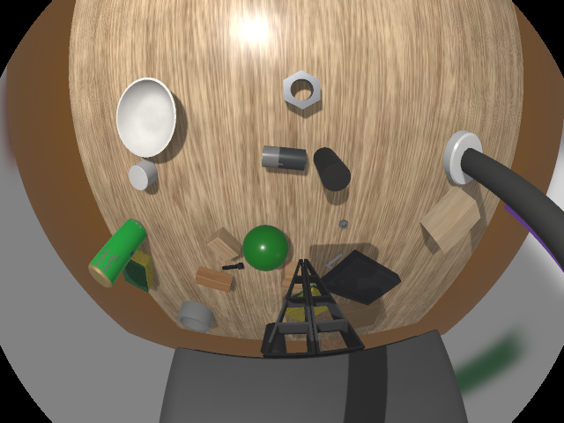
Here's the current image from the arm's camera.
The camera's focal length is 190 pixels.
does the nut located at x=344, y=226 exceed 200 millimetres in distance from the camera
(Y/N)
Y
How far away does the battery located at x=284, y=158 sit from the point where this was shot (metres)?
0.212 metres
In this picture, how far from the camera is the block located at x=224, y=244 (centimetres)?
28.0 centimetres
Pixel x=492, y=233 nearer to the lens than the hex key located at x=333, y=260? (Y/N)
N
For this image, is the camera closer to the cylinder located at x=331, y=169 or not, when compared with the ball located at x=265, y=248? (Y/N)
Y
